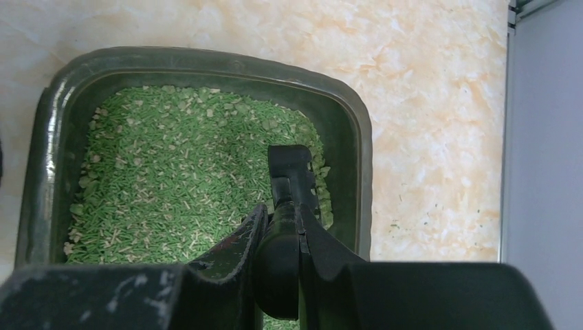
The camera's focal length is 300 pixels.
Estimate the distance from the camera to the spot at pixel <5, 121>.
approximately 9.7 in

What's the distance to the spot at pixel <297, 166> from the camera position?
approximately 7.5 in

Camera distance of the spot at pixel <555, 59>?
approximately 17.7 in

